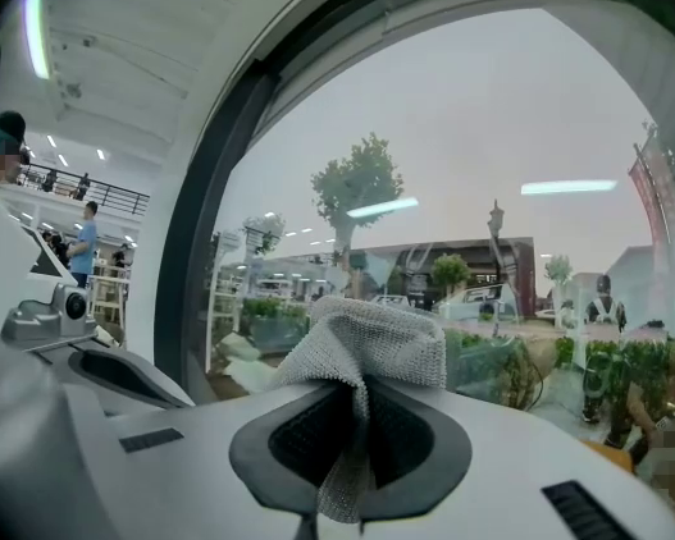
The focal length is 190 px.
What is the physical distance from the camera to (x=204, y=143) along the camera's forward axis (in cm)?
76.4

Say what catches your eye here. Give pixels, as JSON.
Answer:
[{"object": "glass", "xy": [493, 141]}, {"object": "cloth", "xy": [365, 341]}]

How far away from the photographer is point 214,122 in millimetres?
783

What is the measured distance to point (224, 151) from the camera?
84.3 centimetres

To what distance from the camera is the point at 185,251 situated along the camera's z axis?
28.99 inches

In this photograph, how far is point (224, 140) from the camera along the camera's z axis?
2.730 ft

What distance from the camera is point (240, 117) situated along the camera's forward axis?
87.1 centimetres
